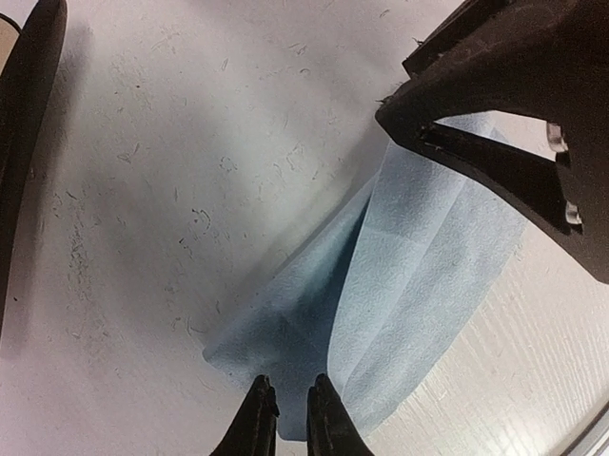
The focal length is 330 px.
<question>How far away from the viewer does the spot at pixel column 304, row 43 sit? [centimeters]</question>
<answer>11.4cm</answer>
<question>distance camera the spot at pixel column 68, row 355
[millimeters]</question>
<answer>106mm</answer>
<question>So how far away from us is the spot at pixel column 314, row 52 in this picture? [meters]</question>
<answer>0.114m</answer>
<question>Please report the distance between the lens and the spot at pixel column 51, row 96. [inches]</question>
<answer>4.3in</answer>
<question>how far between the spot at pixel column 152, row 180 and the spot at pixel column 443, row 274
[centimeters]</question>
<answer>11.3cm</answer>
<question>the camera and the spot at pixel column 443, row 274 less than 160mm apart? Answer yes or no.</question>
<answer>Yes</answer>
